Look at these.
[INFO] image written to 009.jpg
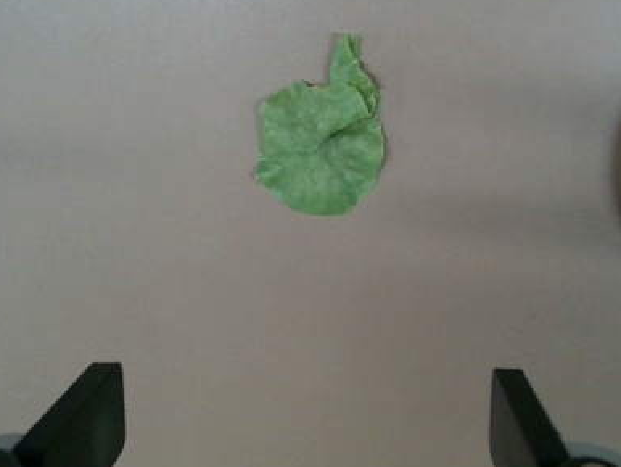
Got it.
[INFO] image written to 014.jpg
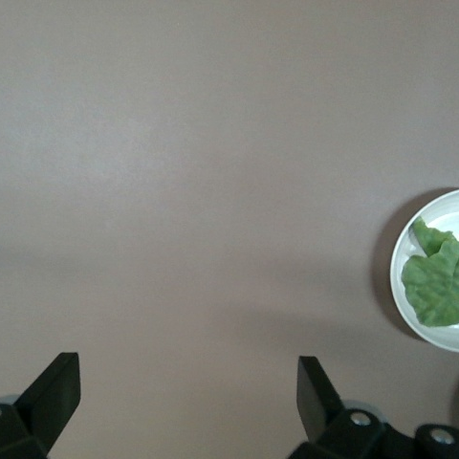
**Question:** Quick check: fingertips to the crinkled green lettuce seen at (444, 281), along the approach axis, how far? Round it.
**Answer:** 28 cm

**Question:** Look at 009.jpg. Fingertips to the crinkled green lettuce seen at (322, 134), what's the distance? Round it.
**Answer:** 34 cm

